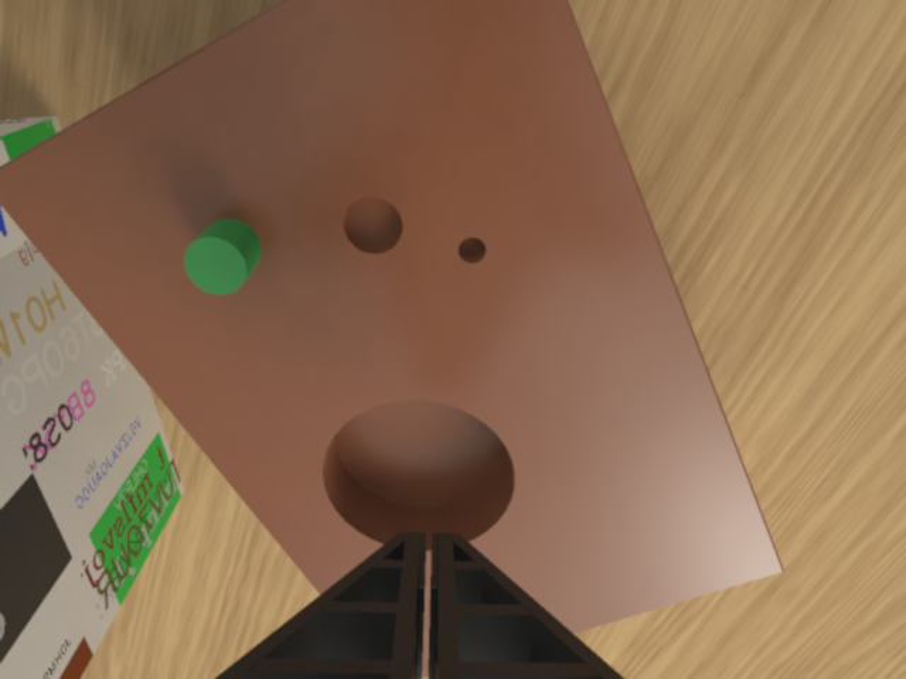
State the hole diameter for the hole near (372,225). Roughly 0.4 in.
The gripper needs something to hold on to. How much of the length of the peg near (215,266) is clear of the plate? Roughly 0.4 in.
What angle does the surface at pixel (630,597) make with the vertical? Roughly 90°.
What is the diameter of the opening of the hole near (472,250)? Roughly 0.2 in.
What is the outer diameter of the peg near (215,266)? Roughly 0.4 in.
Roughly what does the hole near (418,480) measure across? Roughly 1.7 in.
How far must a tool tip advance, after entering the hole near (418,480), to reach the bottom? Roughly 0.6 in.
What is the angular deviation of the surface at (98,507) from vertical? Roughly 0°.
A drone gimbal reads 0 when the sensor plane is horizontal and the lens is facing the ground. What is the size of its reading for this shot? Roughly 29°.
